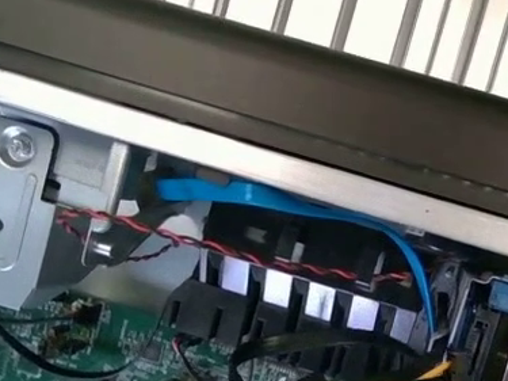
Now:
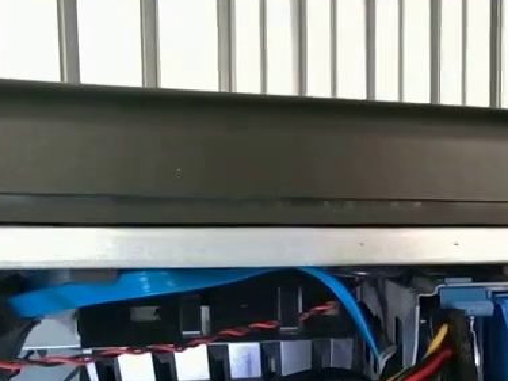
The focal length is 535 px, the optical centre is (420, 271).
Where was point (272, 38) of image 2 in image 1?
[445, 40]
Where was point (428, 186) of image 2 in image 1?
[504, 177]
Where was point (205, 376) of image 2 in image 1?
[284, 303]
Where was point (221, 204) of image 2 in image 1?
[322, 143]
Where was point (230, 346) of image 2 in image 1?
[312, 284]
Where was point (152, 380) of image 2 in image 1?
[244, 292]
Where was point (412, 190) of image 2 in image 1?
[488, 176]
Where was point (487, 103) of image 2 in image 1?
out of view
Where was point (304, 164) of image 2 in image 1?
[399, 128]
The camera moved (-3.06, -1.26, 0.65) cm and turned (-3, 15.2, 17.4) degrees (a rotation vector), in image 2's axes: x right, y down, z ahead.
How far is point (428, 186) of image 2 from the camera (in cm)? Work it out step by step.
Match in image 1: (504, 177)
Lens distortion: small
Corrected for the turn = (504, 177) rotated by (3, -15.2, -17.4) degrees = (327, 148)
Disparity in x = 327 - 428 = -101 px
Pixels from centre = 327 - 420 = -93 px
Depth = (focal length * move right - pixels from centre * move ahead) / disparity = (535 * (-3.06) - (-93) * 0.65) / (-101) = (-1637.1 - (-60.45)) / (-101) = -1576.65 / (-101) = 15.6 cm
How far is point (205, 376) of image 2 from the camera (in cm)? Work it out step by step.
Match in image 1: (284, 303)
Lens distortion: small
Corrected for the turn = (284, 303) rotated by (3, -15.2, -17.4) degrees = (135, 343)
Disparity in x = 135 - 205 = -70 px
Pixels from centre = 135 - 420 = -285 px
Depth = (focal length * move right - pixels from centre * move ahead) / disparity = (535 * (-3.06) - (-285) * 0.65) / (-70) = (-1637.1 - (-185.25)) / (-70) = -1451.85 / (-70) = 20.7 cm
